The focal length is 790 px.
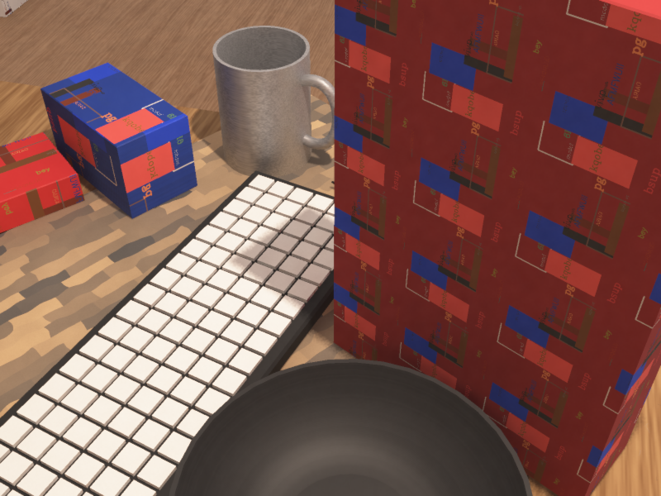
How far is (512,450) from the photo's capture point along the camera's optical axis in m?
0.439

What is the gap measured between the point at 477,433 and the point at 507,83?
0.215 meters

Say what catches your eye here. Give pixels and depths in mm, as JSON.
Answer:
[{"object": "mug", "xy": [268, 100], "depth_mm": 649}]

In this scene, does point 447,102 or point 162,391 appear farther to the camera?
point 162,391

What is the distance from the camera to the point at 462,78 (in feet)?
1.171

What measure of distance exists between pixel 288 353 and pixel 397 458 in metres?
0.108

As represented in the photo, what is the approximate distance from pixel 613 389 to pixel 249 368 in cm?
23.1

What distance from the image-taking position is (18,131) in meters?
0.760

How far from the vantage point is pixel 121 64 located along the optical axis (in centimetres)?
270.9

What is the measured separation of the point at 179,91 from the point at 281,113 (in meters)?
2.005

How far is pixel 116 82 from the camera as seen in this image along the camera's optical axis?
683 mm

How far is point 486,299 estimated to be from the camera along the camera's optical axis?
1.384ft

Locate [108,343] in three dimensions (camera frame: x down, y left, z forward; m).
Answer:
(0.065, 0.150, 0.533)

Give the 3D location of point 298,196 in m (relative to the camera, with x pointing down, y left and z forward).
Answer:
(-0.043, 0.026, 0.654)

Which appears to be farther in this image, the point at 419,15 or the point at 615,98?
the point at 419,15

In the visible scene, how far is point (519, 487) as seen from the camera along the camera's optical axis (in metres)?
0.427

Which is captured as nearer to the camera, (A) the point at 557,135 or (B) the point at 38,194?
(A) the point at 557,135

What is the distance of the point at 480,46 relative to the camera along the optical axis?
34.1 cm
